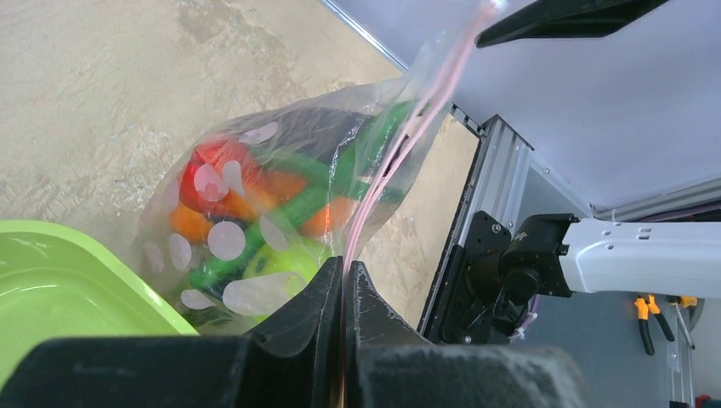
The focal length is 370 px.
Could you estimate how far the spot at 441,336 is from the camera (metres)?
approximately 0.441 metres
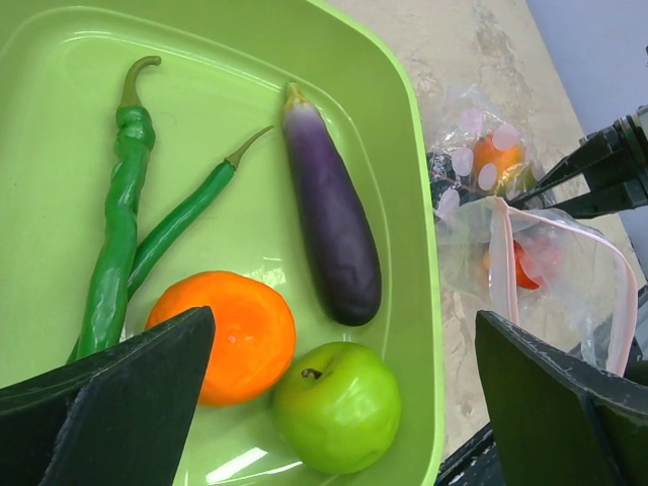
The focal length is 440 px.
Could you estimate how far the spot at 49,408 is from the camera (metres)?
approximately 0.076 metres
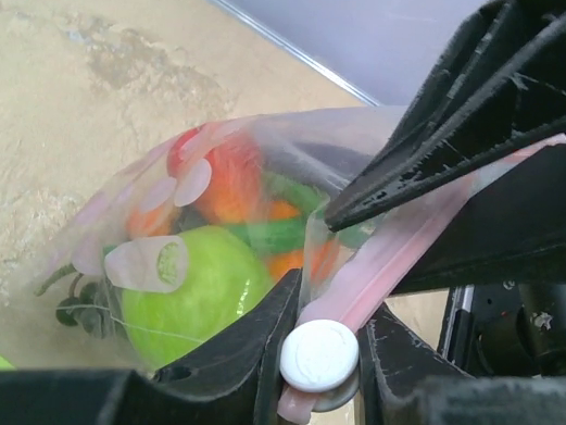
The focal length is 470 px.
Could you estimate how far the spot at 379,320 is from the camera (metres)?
approximately 0.100 metres
